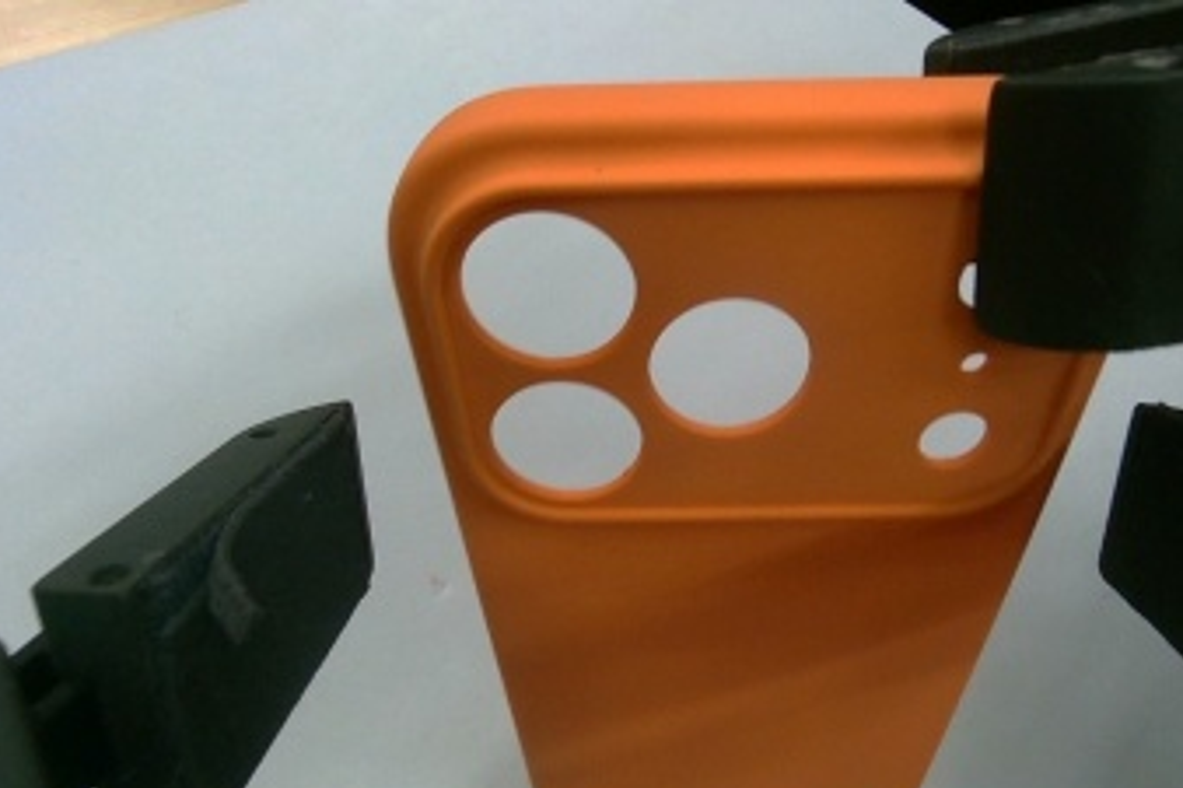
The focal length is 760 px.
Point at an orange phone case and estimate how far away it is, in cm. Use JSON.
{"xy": [743, 600], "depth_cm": 10.1}
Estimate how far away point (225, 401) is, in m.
0.22
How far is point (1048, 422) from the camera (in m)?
0.08
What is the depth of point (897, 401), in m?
0.08
